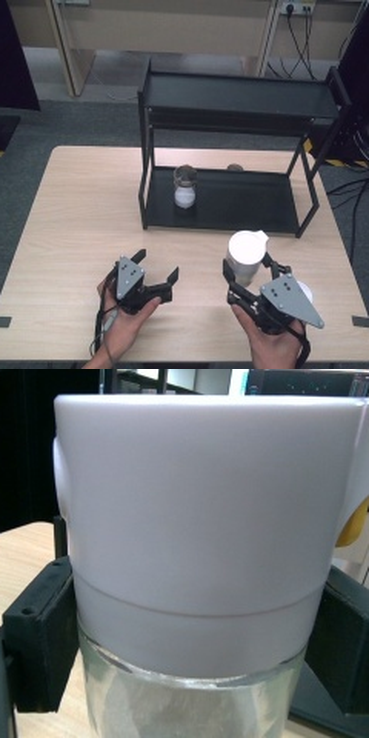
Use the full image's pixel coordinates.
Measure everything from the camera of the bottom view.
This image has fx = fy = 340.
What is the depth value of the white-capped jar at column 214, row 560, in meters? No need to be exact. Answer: It's about 0.05 meters away.
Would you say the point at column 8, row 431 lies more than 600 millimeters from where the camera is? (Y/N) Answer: Y.
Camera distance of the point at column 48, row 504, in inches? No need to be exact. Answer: Close to 63 inches.
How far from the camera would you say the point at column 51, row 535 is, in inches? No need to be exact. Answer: The depth is 25 inches.
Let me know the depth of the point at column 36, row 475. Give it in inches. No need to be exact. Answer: Approximately 60 inches.
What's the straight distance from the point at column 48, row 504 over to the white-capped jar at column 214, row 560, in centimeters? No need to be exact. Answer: About 172 centimeters, straight-line.
